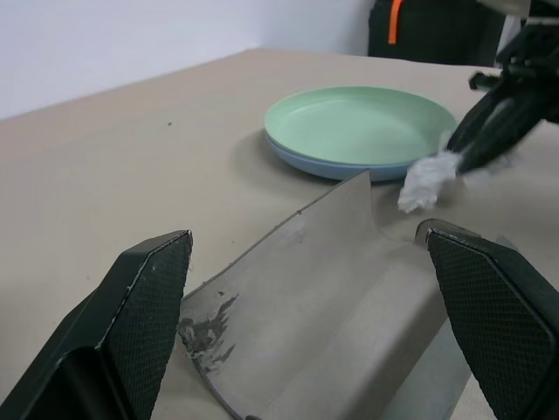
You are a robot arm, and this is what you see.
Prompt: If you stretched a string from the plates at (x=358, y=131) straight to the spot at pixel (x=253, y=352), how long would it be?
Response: The Euclidean distance from the plates at (x=358, y=131) to the spot at pixel (x=253, y=352) measures 275 millimeters.

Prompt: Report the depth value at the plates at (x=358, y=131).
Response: The z-distance from the camera to the plates at (x=358, y=131) is 378 millimeters.

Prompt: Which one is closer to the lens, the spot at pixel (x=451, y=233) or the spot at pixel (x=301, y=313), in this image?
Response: In the comparison between the spot at pixel (x=451, y=233) and the spot at pixel (x=301, y=313), the closer to the camera is the spot at pixel (x=451, y=233).

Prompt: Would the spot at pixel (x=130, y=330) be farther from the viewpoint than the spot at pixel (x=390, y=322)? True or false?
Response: False.

